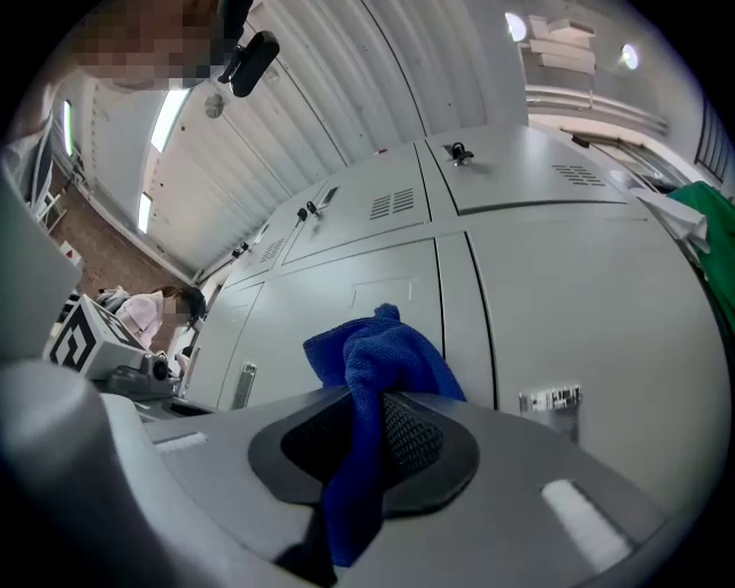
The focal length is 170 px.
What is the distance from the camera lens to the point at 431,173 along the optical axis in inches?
9.75

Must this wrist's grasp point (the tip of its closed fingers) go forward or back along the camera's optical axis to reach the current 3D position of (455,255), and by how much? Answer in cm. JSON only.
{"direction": "forward", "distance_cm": 3.9}

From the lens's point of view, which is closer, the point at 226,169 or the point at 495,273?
the point at 495,273

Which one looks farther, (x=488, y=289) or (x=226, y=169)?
(x=226, y=169)

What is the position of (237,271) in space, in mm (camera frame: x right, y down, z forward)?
(-383, -71, 434)

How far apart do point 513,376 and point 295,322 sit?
0.679 feet

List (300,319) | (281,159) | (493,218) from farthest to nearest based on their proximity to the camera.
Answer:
1. (281,159)
2. (300,319)
3. (493,218)

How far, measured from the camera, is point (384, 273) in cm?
17.3

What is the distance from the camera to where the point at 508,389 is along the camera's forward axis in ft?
0.256

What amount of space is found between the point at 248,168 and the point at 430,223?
2151 mm

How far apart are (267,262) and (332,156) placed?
4.953 ft

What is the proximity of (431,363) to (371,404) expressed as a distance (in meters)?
0.044

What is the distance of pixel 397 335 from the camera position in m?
0.106

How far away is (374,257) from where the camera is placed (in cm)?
19.2

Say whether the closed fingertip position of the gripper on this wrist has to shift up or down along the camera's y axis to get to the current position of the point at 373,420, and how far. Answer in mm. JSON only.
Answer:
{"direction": "down", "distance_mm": 18}

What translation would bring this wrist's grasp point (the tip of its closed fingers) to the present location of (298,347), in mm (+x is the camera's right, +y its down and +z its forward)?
(-67, 1, 64)

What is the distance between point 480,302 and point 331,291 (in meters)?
0.148

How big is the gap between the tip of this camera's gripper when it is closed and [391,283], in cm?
9.0

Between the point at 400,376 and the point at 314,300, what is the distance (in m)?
0.138

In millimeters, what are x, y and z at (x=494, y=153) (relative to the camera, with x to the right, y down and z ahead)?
(219, -249, 211)

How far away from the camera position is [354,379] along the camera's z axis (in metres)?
0.096

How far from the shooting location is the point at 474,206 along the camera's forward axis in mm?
164

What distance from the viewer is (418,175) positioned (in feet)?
0.861

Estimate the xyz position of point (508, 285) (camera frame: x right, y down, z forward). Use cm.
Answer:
(10.4, -0.8, 10.9)

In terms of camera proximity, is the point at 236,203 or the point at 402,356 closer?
the point at 402,356

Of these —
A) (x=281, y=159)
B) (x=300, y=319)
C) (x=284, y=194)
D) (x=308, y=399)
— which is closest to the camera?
(x=308, y=399)

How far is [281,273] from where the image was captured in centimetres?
27.6
